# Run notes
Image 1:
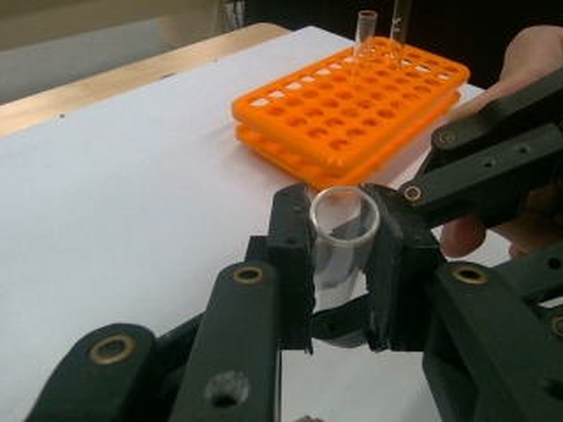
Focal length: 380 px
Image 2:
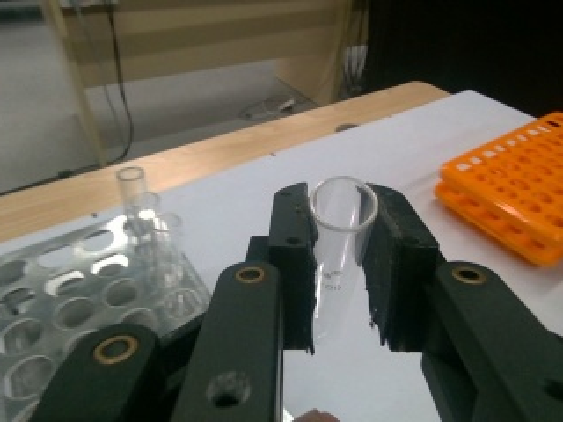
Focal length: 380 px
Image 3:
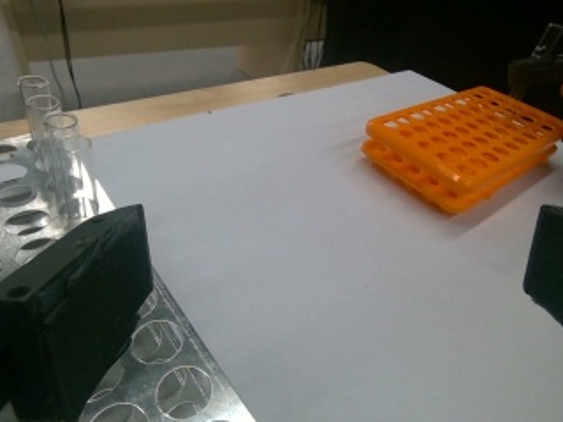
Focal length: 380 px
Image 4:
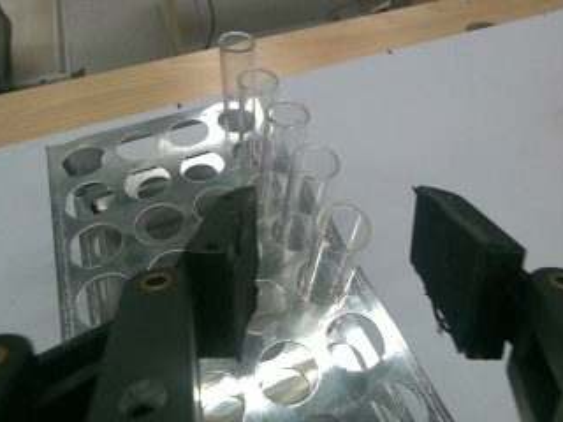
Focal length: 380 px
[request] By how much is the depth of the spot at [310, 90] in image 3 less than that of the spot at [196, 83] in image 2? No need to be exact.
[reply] 166 centimeters
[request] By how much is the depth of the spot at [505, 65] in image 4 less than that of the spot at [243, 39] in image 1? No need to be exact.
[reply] 26 centimeters
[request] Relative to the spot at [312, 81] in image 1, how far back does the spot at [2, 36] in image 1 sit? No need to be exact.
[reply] 91 centimeters
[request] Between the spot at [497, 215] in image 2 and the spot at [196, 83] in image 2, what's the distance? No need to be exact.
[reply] 218 centimeters
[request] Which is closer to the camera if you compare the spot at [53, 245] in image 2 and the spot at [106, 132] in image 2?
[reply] the spot at [53, 245] in image 2
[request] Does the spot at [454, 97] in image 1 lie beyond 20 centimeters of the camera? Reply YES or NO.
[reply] YES
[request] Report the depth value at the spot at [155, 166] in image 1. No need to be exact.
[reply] 34 centimeters
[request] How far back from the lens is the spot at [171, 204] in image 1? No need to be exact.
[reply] 31 centimeters
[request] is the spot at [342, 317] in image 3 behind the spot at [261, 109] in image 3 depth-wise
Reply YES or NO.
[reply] NO
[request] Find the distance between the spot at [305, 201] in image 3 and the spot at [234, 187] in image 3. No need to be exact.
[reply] 7 centimeters
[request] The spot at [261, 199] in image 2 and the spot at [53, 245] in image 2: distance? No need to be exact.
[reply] 20 centimeters
